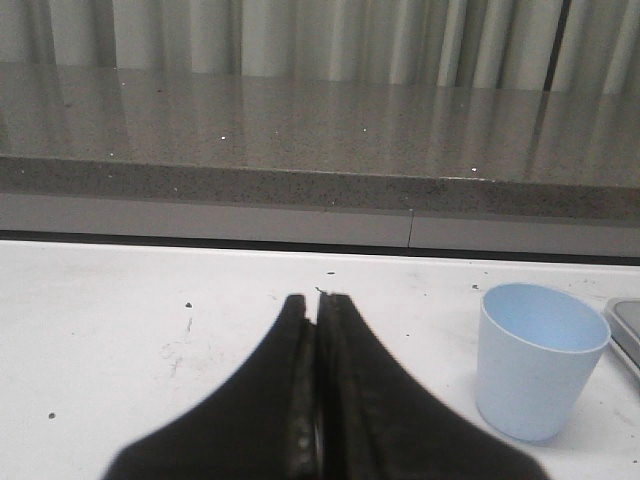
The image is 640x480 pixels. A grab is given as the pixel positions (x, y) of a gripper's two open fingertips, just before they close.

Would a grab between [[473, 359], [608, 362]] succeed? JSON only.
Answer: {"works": true}

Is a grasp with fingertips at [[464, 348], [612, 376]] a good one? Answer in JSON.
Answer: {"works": true}

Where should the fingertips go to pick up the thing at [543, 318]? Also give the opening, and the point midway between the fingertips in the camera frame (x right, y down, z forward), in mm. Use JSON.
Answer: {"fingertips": [[465, 325], [610, 374]], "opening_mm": 90, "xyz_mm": [140, 86, 326]}

